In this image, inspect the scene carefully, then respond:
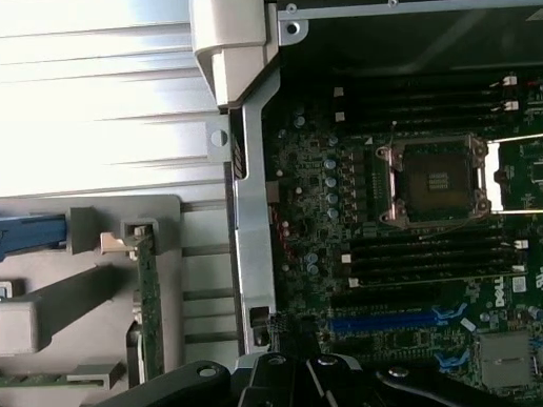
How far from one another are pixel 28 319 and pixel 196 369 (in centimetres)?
17.0

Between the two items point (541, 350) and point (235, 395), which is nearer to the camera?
point (235, 395)

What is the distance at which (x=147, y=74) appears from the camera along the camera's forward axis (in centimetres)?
36.8

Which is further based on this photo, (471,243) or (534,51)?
(471,243)

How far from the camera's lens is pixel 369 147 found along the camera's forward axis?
0.352m

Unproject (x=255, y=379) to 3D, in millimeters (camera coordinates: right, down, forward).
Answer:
(-4, 43, 99)

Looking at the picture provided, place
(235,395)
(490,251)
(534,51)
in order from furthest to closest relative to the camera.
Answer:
(490,251)
(534,51)
(235,395)

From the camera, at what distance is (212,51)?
20.6 centimetres

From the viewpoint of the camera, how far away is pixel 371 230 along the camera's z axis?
0.353 m

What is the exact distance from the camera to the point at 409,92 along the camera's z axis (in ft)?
1.149

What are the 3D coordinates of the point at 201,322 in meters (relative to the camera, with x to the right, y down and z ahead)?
(-0.063, 0.108, 0.372)

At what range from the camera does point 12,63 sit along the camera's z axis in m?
0.367

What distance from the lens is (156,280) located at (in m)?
0.336

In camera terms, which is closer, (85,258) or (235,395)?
(235,395)

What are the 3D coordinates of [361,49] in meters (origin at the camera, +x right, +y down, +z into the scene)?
(0.062, -0.107, 0.289)

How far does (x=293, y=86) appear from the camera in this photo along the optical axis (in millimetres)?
350

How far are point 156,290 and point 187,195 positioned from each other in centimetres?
8.8

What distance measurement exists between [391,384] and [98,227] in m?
0.324

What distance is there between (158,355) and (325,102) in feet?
0.815

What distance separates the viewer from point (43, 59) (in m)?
0.367

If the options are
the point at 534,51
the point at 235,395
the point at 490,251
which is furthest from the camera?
the point at 490,251

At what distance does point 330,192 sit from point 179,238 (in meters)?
0.138

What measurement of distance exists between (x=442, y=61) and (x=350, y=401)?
306mm
